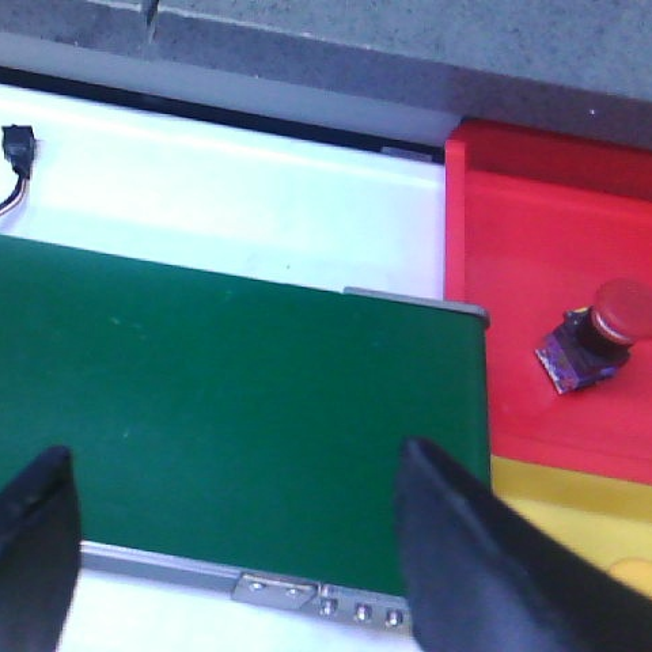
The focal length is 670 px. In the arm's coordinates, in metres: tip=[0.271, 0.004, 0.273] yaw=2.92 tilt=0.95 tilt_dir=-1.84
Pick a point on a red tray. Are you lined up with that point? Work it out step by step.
Red tray: pixel (554, 216)
Spot straight below the gripper: (222, 644)
Gap right in the image ≈ 0.241 m
Gap up in the image ≈ 0.281 m
Image right, in the arm's axes = (cos(yaw), sin(yaw)) = (cos(2.92), sin(2.92)) = (-0.976, 0.220)
Image up, in the arm's axes = (-sin(yaw), cos(yaw)) = (-0.220, -0.976)
Move = gap right × image right + gap up × image up = 0.241 × (-0.976, 0.220) + 0.281 × (-0.220, -0.976) = (-0.297, -0.221) m
Goal = tip + move = (0.271, 0.004) + (-0.297, -0.221) = (-0.026, -0.217) m
Distance to move = √((-0.297)² + (-0.221)²) = 0.370 m
Lined up (within 0.02 m)? 0.370 ≥ 0.02, so no
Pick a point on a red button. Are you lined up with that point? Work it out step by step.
Red button: pixel (630, 313)
Spot straight below the gripper: (222, 644)
Gap right in the image ≈ 0.214 m
Gap up in the image ≈ 0.152 m
Image right, in the arm's axes = (cos(yaw), sin(yaw)) = (cos(2.92), sin(2.92)) = (-0.976, 0.220)
Image up, in the arm's axes = (-sin(yaw), cos(yaw)) = (-0.220, -0.976)
Move = gap right × image right + gap up × image up = 0.214 × (-0.976, 0.220) + 0.152 × (-0.220, -0.976) = (-0.242, -0.101) m
Goal = tip + move = (0.271, 0.004) + (-0.242, -0.101) = (0.029, -0.097) m
Distance to move = √((-0.242)² + (-0.101)²) = 0.262 m
Lined up (within 0.02 m)? 0.262 ≥ 0.02, so no
